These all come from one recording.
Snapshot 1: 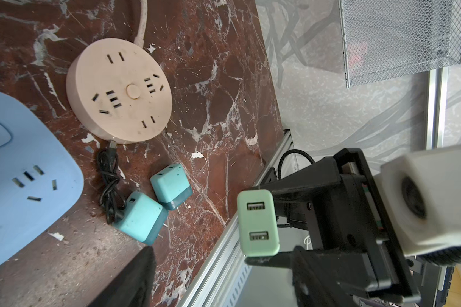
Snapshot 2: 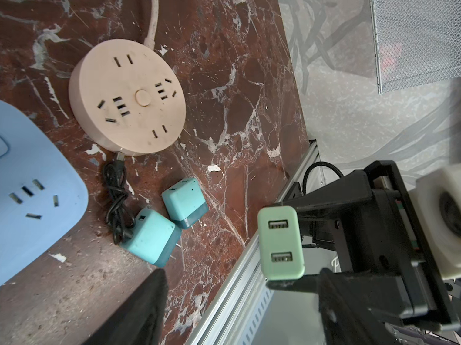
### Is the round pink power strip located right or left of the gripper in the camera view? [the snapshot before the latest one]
Left.

